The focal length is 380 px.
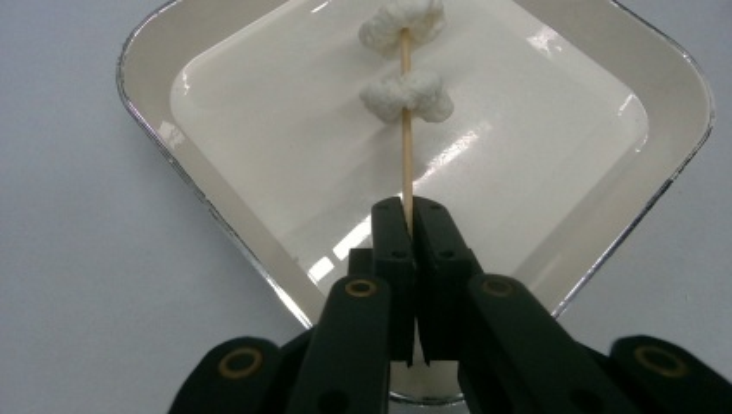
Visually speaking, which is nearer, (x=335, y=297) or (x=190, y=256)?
(x=335, y=297)

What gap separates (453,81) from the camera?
0.137 meters

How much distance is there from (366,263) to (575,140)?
94 mm

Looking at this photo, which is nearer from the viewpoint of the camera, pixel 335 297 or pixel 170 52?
pixel 335 297

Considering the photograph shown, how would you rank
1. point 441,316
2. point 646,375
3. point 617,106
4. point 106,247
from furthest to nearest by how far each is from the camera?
point 617,106 → point 106,247 → point 441,316 → point 646,375

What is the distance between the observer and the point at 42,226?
11.5 cm

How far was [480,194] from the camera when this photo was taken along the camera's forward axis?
0.122m

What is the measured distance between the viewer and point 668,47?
12.7cm

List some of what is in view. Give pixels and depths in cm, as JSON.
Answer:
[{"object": "thin wooden skewer", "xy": [406, 145], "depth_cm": 9.9}, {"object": "square white tray", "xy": [665, 164], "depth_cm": 11.7}]

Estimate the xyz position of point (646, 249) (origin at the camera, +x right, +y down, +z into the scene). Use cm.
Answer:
(9.1, 1.4, 12.0)

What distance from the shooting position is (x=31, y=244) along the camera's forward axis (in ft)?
0.370

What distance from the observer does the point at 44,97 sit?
0.132 metres

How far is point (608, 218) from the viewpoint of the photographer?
0.117 metres

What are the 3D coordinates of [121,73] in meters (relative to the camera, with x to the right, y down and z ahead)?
(-0.074, -0.041, 0.113)

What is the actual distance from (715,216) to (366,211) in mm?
118

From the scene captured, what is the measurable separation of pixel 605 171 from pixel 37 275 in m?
0.183

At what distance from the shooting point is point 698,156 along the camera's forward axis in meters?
0.134

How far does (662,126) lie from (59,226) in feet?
0.662
